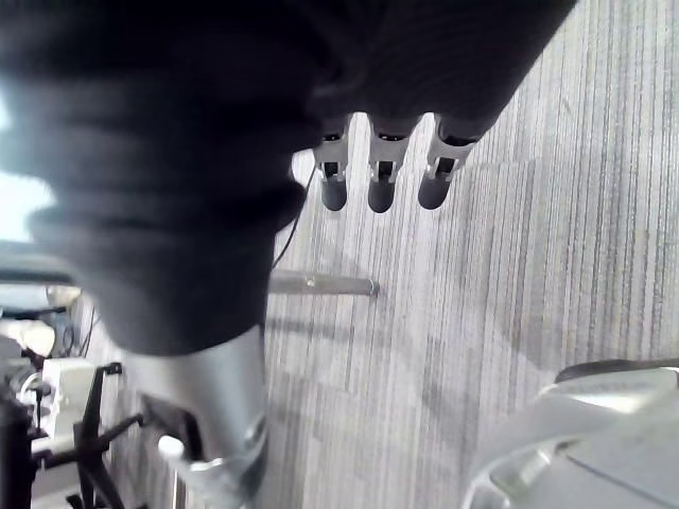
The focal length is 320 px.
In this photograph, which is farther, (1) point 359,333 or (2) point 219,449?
(1) point 359,333

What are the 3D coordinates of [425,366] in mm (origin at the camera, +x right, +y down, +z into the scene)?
(181, 191, 610)

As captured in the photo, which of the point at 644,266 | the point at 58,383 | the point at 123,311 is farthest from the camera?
the point at 58,383

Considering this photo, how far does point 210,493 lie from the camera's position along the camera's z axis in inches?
3.99

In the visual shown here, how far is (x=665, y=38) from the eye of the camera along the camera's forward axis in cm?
44.5

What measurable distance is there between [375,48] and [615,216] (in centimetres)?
56.8

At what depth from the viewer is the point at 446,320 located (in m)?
0.597

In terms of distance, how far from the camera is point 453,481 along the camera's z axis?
1.832ft

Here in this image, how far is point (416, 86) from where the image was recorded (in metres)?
0.074

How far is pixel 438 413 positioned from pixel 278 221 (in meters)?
0.627

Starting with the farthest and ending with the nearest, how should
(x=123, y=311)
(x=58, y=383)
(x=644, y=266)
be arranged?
(x=58, y=383)
(x=644, y=266)
(x=123, y=311)

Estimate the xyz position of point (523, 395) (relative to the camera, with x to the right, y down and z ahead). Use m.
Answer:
(0.307, 0.205, 0.509)

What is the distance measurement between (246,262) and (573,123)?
63.6 cm

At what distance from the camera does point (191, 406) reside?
7.6 cm

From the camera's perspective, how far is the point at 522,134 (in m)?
0.546

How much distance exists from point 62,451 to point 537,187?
62.21 inches

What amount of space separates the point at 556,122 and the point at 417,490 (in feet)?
2.251

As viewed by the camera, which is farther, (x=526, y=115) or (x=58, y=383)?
(x=58, y=383)

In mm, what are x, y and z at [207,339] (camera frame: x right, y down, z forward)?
(-27, 16, 71)

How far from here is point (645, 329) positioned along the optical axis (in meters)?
0.428

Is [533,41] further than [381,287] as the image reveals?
No

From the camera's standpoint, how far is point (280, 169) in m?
0.060

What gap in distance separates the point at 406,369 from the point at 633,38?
650 mm
